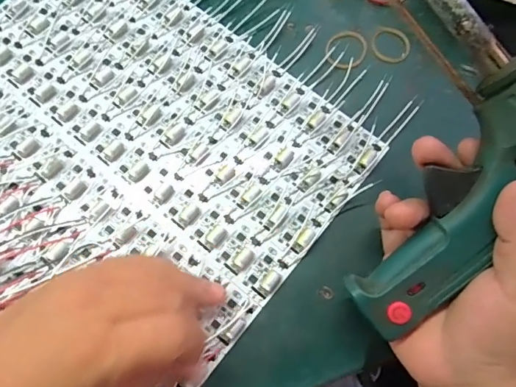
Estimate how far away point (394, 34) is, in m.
0.31
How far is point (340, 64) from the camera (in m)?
0.31
